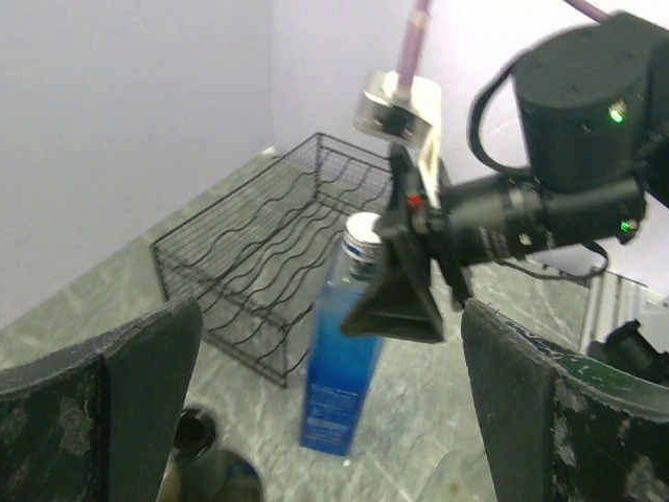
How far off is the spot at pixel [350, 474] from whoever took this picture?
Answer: 510mm
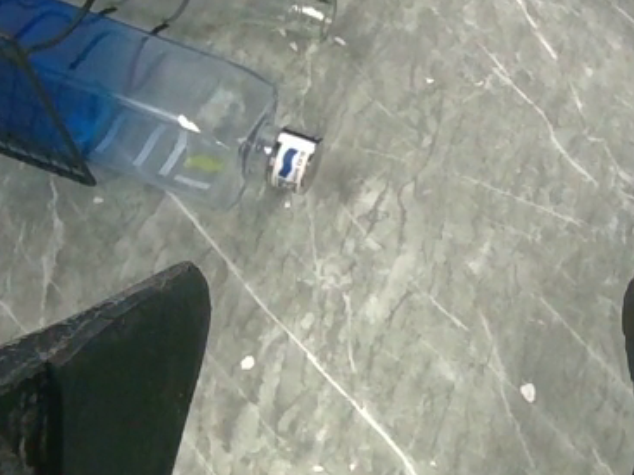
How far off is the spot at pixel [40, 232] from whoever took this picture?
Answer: 451mm
